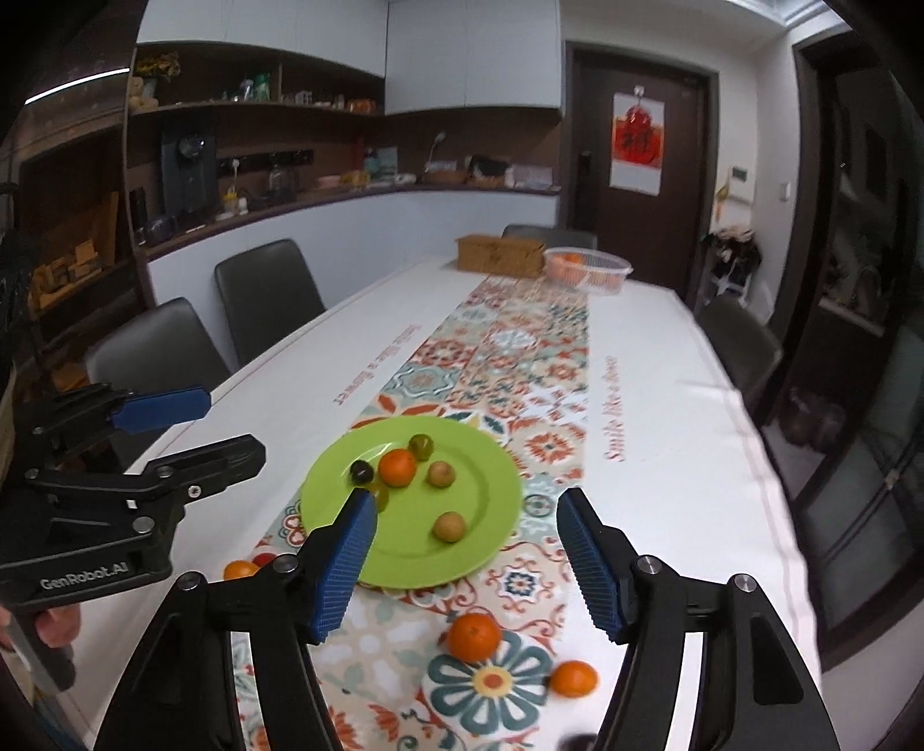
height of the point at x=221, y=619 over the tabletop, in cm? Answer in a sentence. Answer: Measured up from the tabletop, the point at x=221, y=619 is at 21.0 cm.
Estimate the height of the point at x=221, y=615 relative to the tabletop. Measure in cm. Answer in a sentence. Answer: The point at x=221, y=615 is 21.2 cm above the tabletop.
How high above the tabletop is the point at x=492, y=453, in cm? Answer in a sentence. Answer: Relative to the tabletop, the height of the point at x=492, y=453 is 2.0 cm.
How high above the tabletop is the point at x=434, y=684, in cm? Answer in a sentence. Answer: The point at x=434, y=684 is 0.0 cm above the tabletop.
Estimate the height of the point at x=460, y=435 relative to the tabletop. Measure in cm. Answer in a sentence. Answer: Relative to the tabletop, the height of the point at x=460, y=435 is 1.9 cm.
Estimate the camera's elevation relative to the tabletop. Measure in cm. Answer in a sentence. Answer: The lens's height over the tabletop is 28.7 cm.
